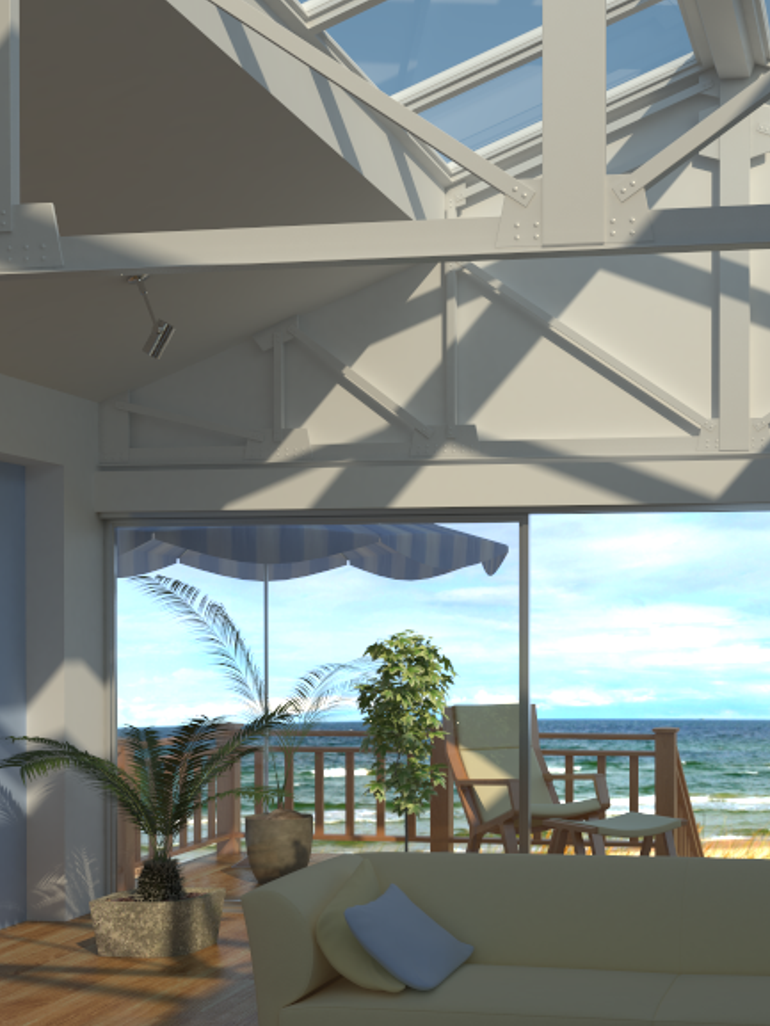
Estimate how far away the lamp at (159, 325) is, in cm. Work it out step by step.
Endpoints: (138, 273), (160, 356)
True size ≈ 35.9 cm
Size in pixels = √((160 − 138)² + (356 − 273)²) = 86 px
Focal length ≈ 1580 px
Depth = focal length × true size / size in pixels = 1580 × 35.9 / 86 = 659.6 cm
